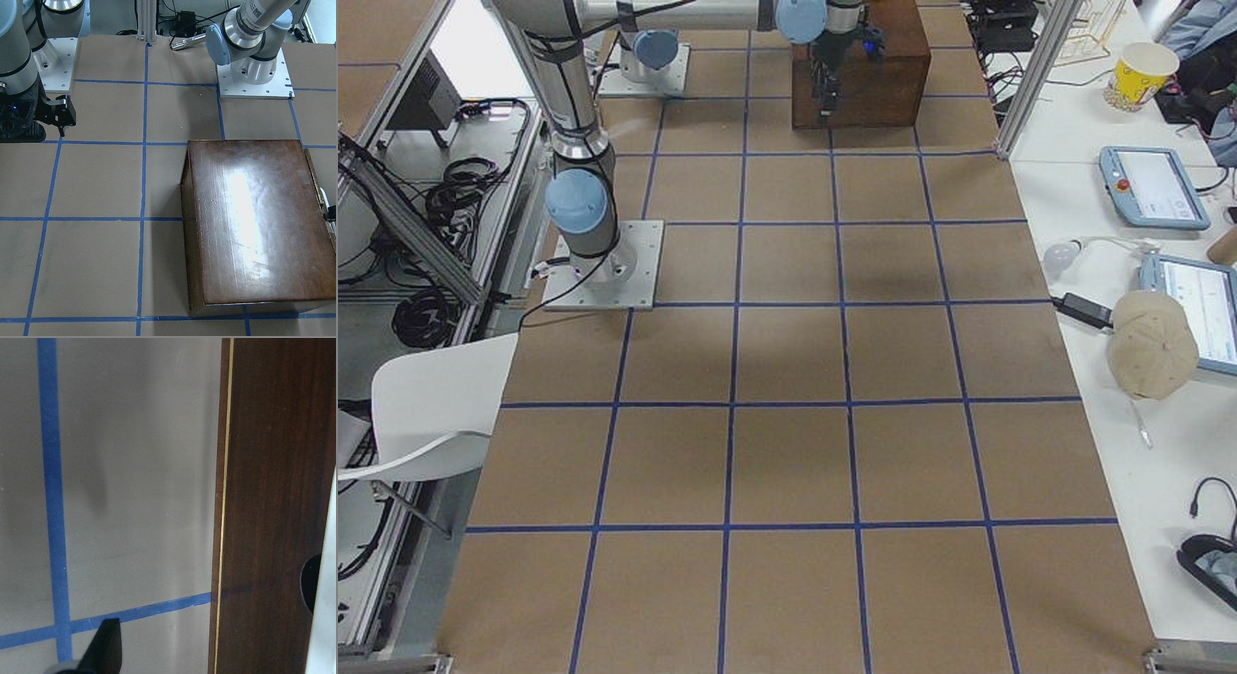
Quick sanity check: the spot at (282, 364) more than 40 centimeters out from the camera?
nope
Does the spot at (320, 374) or the spot at (187, 486) sit farther from the camera?
Of the spot at (320, 374) and the spot at (187, 486), the one farther from the camera is the spot at (187, 486).
Estimate how far from the lens the spot at (51, 515) is. [centimetres]
The spot at (51, 515) sits 21.2 centimeters from the camera.
Estimate, in the real 3D scene, the distance from the spot at (282, 364) to the spot at (320, 374). [centimetres]
The spot at (282, 364) and the spot at (320, 374) sit about 3.0 centimeters from each other.
Checking: how far is the spot at (313, 475) from my camera right now? [centimetres]
The camera's distance to the spot at (313, 475) comes out to 16.1 centimeters.
